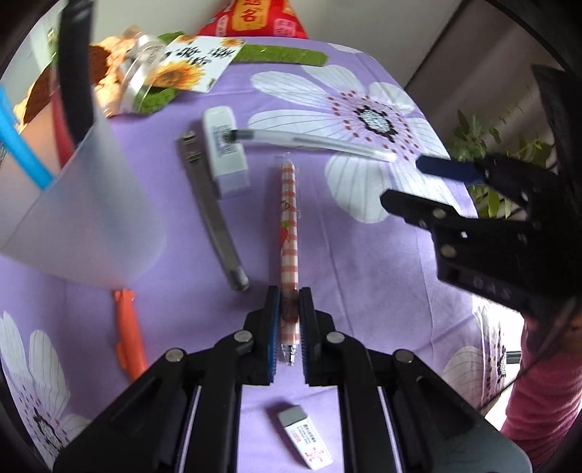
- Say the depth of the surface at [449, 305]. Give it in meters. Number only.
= 0.15
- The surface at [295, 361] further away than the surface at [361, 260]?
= no
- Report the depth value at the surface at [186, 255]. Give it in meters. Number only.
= 0.12
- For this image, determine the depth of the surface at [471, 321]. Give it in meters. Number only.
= 0.15
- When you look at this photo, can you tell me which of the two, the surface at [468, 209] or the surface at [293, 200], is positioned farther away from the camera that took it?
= surface at [468, 209]
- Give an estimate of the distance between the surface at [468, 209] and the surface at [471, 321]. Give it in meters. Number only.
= 0.12
